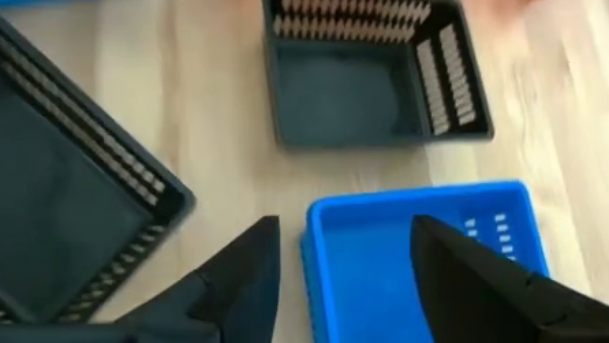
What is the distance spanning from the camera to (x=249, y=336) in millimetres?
72

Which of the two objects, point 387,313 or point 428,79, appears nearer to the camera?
point 387,313

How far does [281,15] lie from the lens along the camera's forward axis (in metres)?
0.30

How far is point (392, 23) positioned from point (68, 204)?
9.87 inches

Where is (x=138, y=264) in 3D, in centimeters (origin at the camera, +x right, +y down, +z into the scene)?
(-7.8, 4.3, 20.9)

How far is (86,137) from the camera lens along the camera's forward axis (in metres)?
0.24

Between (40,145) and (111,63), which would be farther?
(111,63)

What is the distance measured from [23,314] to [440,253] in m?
0.23

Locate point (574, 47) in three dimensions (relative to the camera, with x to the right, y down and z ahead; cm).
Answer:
(26.9, -12.4, 43.5)

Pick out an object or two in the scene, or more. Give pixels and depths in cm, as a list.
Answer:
- row blue basket (372,275): 29.8 cm

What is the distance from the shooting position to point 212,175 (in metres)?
0.28

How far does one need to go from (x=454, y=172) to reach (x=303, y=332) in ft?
0.55

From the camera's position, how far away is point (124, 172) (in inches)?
9.60

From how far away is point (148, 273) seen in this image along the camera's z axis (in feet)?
0.84

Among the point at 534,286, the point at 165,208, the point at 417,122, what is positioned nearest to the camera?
the point at 534,286

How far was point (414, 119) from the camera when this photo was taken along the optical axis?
1.127 feet

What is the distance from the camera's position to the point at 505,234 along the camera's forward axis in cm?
29.5

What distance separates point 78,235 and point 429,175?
0.788 feet
